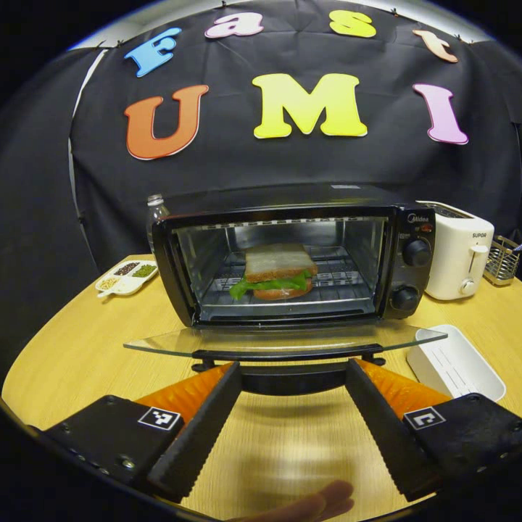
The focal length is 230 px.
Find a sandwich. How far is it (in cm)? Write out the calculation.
Location: (281, 269)
Opposite edges: (245, 272), (317, 271)
Span in pixels = sqrt((317 - 245)**2 + (272 - 271)**2) = 72 px
Real span ~ 9.5 cm
Distance from the camera = focal length * real span / span in pixels = 230 * 9.5 / 72 = 30.3 cm
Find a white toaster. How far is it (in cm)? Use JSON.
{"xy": [462, 230], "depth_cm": 27.2}
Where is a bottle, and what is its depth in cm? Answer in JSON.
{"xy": [159, 211], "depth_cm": 33.9}
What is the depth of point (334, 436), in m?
0.163
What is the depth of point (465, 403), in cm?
6.1
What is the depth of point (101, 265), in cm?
65.6
